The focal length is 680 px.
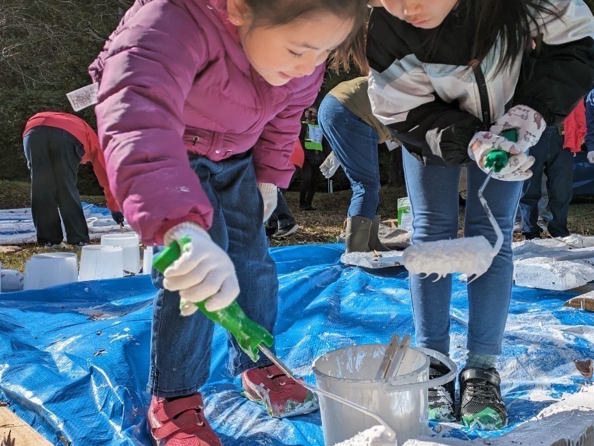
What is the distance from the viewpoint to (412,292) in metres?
2.13

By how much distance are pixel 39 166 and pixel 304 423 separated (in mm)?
4601

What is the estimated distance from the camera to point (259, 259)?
217 centimetres

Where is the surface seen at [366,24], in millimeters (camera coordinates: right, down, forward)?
(206, -586, 1968)

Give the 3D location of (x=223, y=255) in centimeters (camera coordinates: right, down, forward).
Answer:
(-14, 6, 129)

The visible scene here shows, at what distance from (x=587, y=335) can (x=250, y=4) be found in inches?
79.7

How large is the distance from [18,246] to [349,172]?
340cm

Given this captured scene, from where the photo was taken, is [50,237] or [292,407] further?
[50,237]

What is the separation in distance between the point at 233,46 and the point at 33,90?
12422 mm

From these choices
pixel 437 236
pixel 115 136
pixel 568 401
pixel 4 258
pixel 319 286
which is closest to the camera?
pixel 115 136

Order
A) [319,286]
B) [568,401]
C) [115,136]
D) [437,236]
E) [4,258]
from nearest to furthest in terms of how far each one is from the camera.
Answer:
[115,136], [568,401], [437,236], [319,286], [4,258]

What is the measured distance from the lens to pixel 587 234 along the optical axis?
7.41m

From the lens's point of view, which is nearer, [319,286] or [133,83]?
[133,83]

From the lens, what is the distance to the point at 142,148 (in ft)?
4.41

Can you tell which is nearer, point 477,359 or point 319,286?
point 477,359

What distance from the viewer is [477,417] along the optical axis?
1930 millimetres

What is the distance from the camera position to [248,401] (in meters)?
2.22

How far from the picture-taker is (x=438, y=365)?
205cm

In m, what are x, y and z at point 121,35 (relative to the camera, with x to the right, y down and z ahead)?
(-0.39, -0.42, 1.50)

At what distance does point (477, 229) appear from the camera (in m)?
2.02

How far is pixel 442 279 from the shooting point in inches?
81.3

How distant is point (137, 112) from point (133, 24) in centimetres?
27

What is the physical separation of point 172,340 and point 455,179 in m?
0.96
